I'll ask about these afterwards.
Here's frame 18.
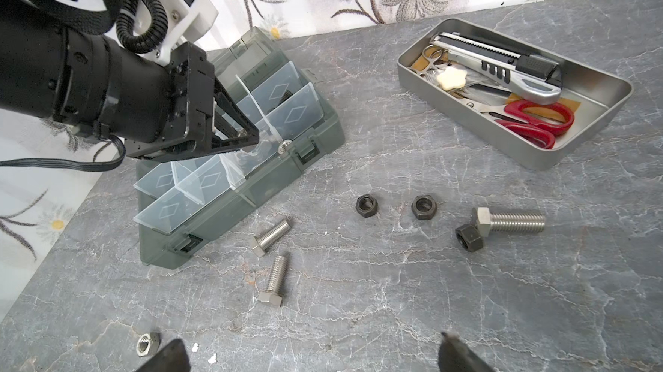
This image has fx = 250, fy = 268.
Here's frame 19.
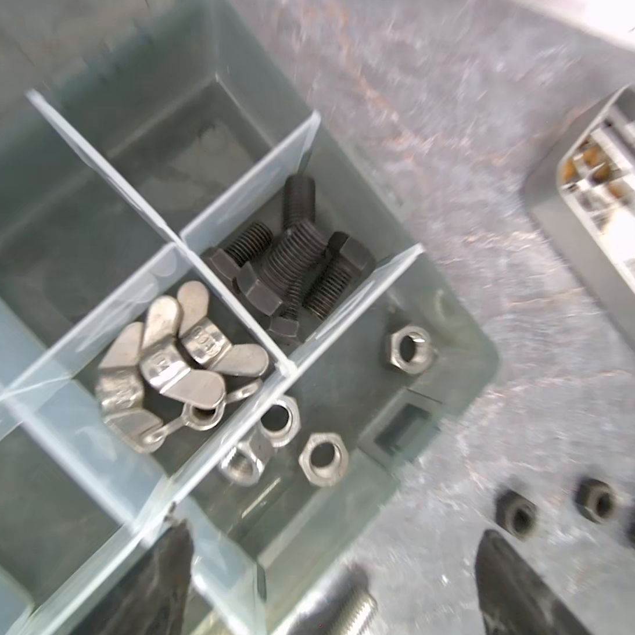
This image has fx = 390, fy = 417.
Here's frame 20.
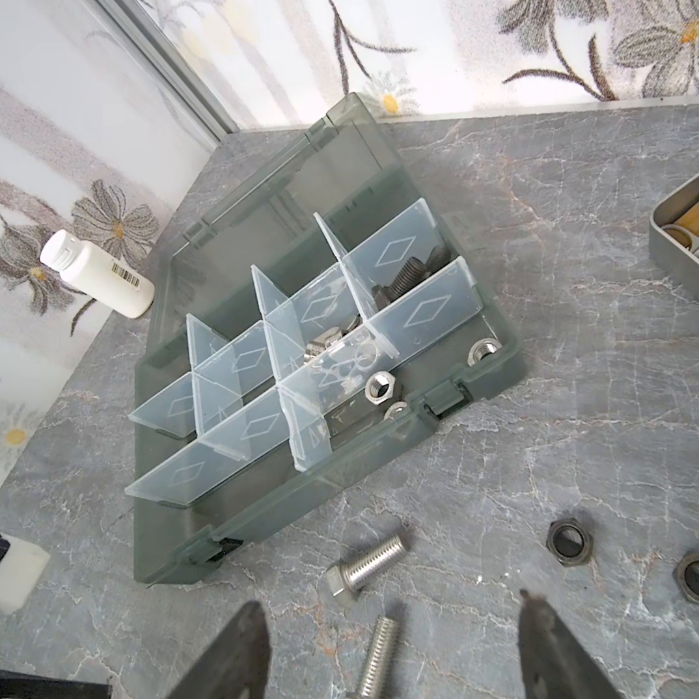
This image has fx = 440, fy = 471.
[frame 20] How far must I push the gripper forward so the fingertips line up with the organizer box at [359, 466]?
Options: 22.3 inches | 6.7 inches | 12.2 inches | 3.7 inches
6.7 inches
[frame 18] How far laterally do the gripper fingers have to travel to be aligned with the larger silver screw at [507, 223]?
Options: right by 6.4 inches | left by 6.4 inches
right by 6.4 inches
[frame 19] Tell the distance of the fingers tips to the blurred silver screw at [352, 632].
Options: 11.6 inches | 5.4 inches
5.4 inches
